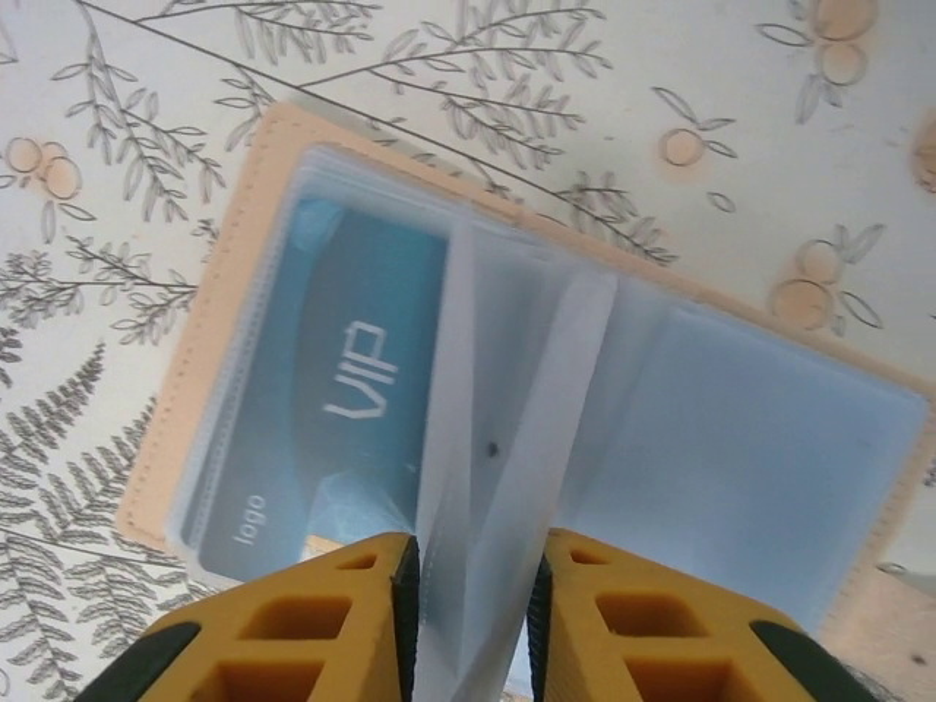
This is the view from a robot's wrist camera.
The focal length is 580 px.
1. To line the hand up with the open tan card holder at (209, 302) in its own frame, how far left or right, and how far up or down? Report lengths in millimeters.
The gripper should go 61 mm left and 23 mm up.
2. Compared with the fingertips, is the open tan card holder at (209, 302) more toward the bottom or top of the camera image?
The open tan card holder at (209, 302) is nearer the top of the camera image than the fingertips.
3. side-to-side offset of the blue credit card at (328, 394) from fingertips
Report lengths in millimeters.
31 mm left or so.
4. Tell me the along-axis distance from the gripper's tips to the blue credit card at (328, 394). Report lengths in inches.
Something like 1.6 in.
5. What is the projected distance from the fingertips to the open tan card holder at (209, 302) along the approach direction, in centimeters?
Approximately 5.6 cm.
